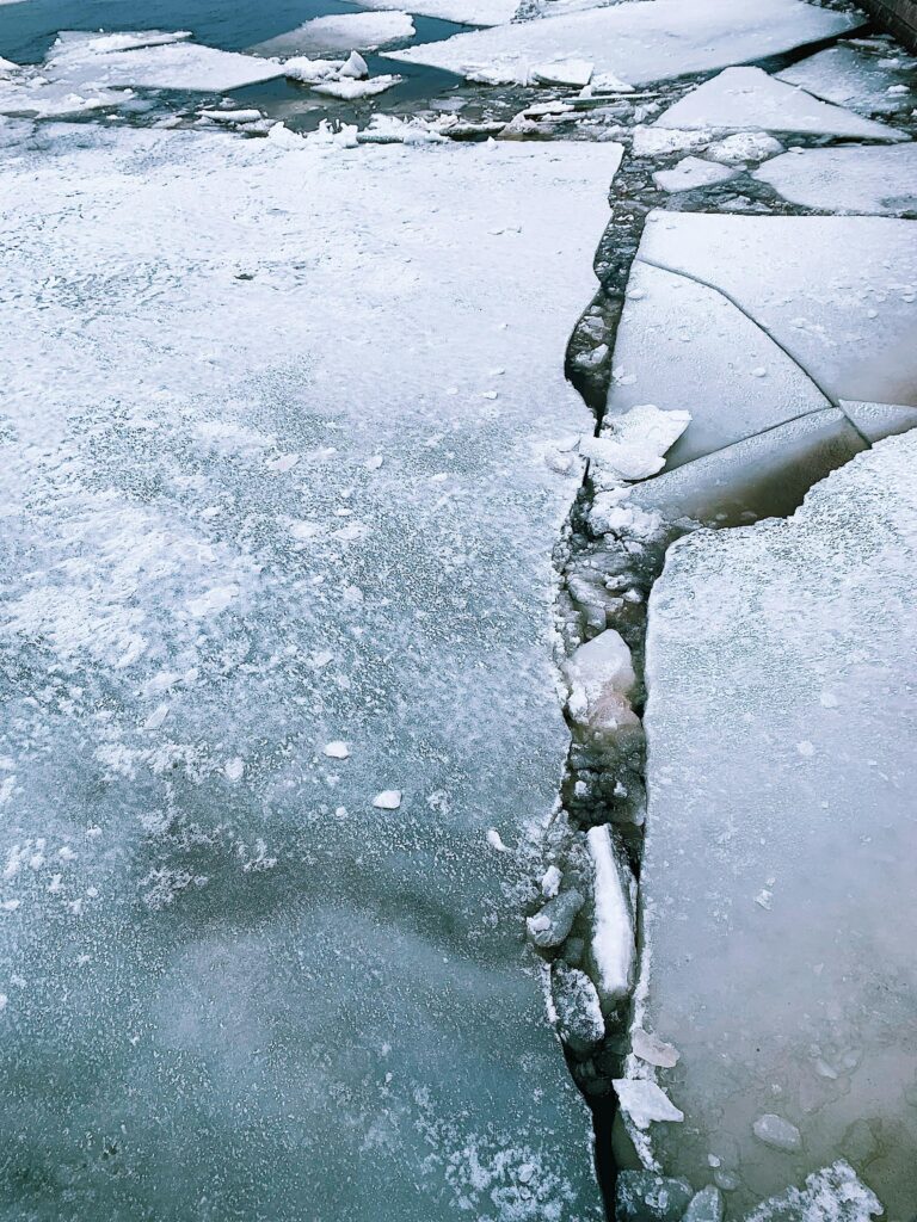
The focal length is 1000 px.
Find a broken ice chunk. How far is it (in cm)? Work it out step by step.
Pixel: (611, 919)
Opposite edges: (605, 826), (615, 1005)
Apparent span = √((615 - 605)² + (1005 - 826)²) = 179 px
Physical span ≈ 71.4 cm
Depth = focal length × physical span / apparent span = 1000 × 71.4 / 179 = 398.9 cm
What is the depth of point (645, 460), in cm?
567.3
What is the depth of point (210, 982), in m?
3.925
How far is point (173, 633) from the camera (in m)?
5.008
